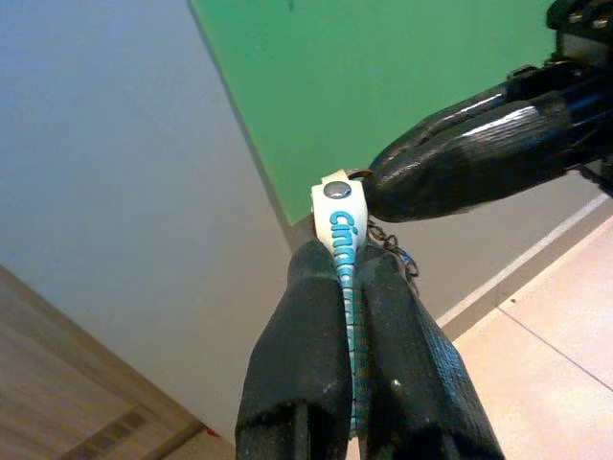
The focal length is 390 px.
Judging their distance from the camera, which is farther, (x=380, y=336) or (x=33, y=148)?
(x=33, y=148)

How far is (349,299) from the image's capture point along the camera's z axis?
82 mm

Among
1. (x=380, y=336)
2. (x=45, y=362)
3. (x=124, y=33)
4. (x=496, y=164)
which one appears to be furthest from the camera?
(x=45, y=362)

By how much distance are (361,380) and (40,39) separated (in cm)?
37.6

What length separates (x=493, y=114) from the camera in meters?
0.113

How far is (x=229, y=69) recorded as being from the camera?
384 mm

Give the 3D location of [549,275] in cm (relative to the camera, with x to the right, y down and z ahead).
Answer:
(61.7, 12.0, 100.2)

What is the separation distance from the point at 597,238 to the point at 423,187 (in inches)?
45.87

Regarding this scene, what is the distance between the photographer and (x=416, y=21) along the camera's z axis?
17.92 inches

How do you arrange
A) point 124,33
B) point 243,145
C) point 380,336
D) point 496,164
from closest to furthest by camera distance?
point 380,336 → point 496,164 → point 124,33 → point 243,145

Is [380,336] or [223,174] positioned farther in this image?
[223,174]

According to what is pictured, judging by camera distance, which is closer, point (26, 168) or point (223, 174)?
point (26, 168)

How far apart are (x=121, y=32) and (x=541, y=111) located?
0.347 m

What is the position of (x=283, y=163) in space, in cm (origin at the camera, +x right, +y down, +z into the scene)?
(-3.1, -7.8, 46.5)

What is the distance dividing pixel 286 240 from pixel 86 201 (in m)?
0.248

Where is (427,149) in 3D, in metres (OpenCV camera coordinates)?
(0.034, -0.023, 0.114)

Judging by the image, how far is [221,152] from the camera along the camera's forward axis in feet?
1.426

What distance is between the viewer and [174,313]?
52.1 centimetres

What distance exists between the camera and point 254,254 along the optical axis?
0.531 m

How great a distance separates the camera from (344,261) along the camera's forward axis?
92mm

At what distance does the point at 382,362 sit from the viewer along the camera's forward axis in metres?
0.060

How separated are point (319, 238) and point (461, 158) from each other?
0.047 meters

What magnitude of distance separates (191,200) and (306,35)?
217 mm
